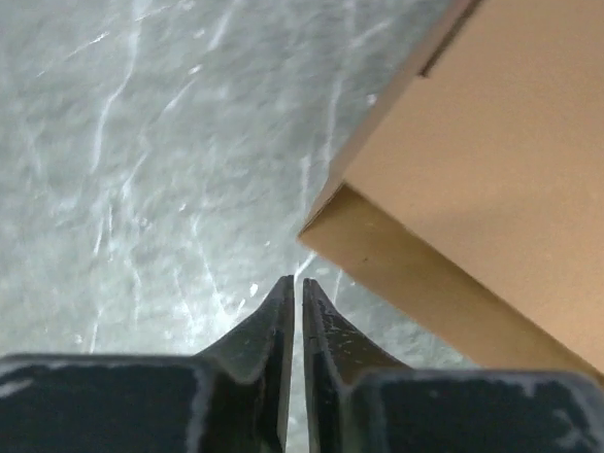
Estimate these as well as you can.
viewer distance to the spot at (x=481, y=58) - 7.4 in
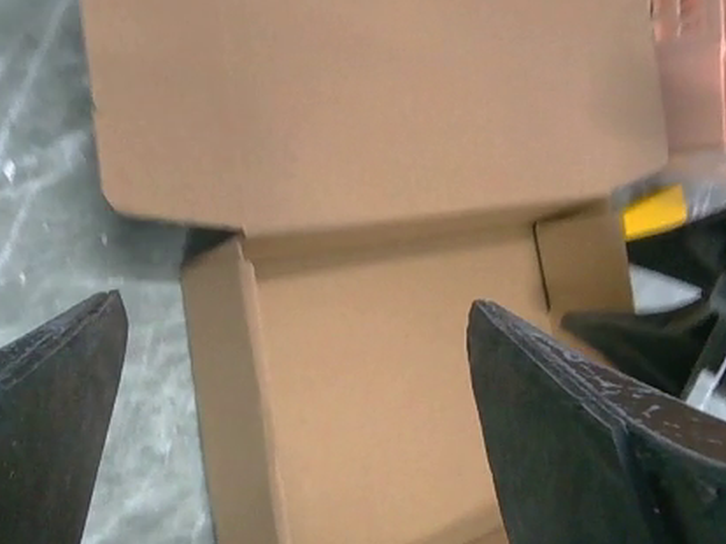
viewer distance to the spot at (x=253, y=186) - 10.6 in
